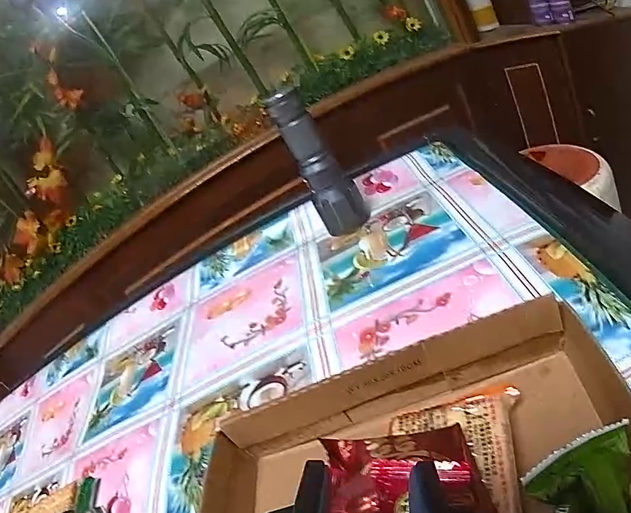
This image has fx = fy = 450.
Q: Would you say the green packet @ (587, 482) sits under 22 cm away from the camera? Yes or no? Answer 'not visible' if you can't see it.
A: Yes
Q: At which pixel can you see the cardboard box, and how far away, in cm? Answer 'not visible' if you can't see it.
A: (580, 366), 19 cm
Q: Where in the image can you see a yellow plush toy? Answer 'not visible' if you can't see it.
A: not visible
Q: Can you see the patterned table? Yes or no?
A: Yes
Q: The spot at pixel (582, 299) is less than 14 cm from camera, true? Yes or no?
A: No
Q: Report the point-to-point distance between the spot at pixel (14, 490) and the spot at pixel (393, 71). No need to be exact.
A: 125 cm
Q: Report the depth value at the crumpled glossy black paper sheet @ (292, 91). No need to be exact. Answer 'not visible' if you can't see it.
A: not visible
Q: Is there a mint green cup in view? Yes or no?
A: No
